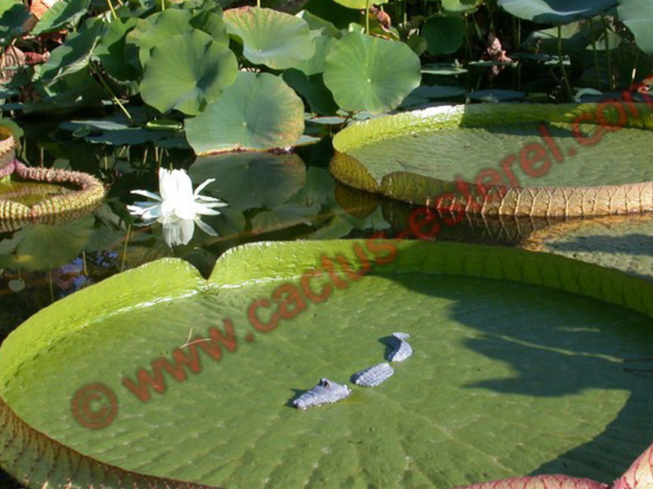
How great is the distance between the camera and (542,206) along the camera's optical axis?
15.2 feet

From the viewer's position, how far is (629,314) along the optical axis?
326 cm

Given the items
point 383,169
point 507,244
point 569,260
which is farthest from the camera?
point 383,169

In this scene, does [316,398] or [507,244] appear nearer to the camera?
[316,398]

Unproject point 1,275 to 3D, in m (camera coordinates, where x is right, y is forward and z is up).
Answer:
(-1.18, 4.21, -0.11)

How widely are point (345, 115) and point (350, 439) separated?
4.23 m

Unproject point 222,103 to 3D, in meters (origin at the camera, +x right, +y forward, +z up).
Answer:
(-0.53, 5.79, 0.71)

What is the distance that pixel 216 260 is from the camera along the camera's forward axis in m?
3.84

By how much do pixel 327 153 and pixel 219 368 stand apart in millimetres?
3250

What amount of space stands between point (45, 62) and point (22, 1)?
2.73 m

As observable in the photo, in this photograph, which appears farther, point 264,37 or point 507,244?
point 264,37

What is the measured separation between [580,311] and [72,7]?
4.63m

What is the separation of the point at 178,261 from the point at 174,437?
964 mm

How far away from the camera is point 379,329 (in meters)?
3.22

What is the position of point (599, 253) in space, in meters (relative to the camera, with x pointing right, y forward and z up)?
(0.96, 4.00, -0.03)

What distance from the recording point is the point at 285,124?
5770 millimetres

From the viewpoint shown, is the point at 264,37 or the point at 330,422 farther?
the point at 264,37

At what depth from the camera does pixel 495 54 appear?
348 inches

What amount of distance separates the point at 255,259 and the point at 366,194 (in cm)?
162

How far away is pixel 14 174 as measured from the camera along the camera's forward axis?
210 inches

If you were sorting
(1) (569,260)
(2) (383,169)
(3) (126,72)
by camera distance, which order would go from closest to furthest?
1. (1) (569,260)
2. (2) (383,169)
3. (3) (126,72)

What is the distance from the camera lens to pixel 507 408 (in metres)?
2.72

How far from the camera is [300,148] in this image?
6272mm
